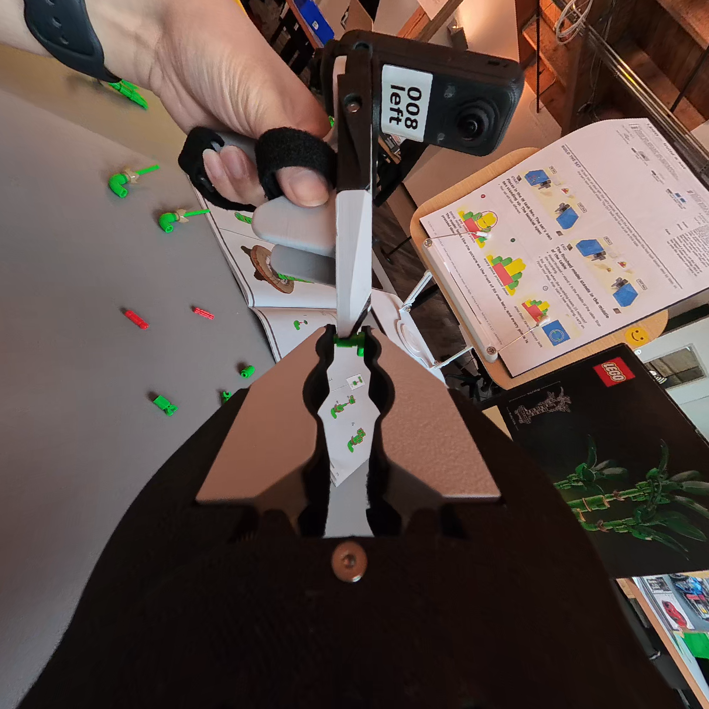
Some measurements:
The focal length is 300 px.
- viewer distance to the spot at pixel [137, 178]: 10.7 in
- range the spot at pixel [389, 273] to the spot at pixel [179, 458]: 130.9 in
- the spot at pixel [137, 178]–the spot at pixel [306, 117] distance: 8.1 in
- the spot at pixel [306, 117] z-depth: 6.4 in
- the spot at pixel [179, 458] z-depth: 2.9 in
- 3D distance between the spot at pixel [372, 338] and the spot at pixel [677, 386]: 188.5 in
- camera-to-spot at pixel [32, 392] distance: 6.0 in
